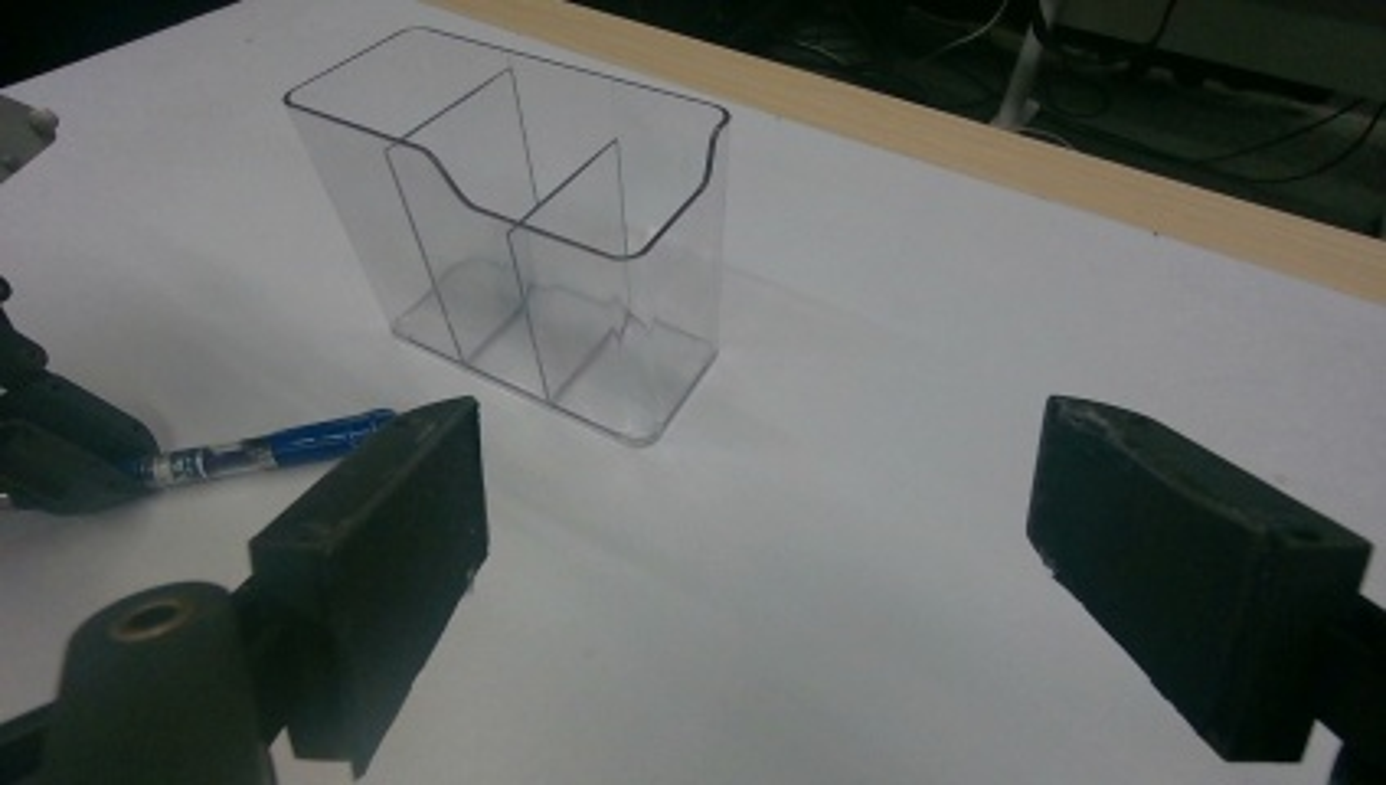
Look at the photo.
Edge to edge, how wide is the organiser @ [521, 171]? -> 136 millimetres
